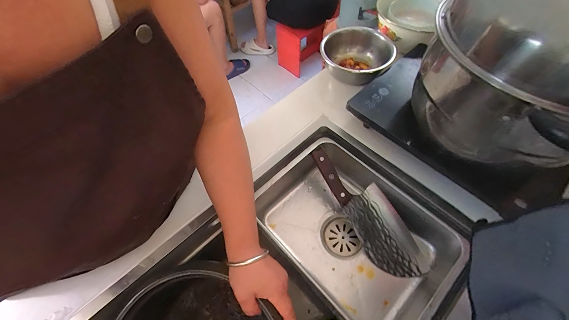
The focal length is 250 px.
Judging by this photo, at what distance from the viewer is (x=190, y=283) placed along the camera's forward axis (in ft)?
1.703

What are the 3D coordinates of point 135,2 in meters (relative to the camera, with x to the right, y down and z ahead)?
(-0.123, -0.130, 0.204)

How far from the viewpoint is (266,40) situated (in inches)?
70.51

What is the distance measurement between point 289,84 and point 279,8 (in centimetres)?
46.6

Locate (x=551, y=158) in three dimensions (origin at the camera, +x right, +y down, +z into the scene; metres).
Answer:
(0.344, -0.002, 0.318)

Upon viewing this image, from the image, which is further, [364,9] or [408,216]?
[364,9]

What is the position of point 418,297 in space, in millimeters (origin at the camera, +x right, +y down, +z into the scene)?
(247, 254, 456)

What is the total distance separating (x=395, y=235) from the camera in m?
0.477

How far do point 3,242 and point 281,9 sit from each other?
1.715 metres

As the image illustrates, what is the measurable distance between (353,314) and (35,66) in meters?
0.520

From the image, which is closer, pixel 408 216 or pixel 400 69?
pixel 408 216

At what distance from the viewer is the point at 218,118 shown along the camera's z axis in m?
0.351

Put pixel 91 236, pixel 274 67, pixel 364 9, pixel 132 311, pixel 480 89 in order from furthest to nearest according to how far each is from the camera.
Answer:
1. pixel 274 67
2. pixel 364 9
3. pixel 132 311
4. pixel 480 89
5. pixel 91 236

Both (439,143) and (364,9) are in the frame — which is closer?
(439,143)

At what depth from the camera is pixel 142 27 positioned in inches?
8.30

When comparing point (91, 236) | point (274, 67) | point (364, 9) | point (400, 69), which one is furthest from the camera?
point (274, 67)

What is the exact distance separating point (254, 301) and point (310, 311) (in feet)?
0.803

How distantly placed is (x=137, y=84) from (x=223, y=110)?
0.135 m

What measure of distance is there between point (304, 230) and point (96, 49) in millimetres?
440

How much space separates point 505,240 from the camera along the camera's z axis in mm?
237

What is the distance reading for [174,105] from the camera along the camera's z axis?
26.5 centimetres

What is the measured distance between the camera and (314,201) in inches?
21.50

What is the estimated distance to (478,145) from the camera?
0.370m
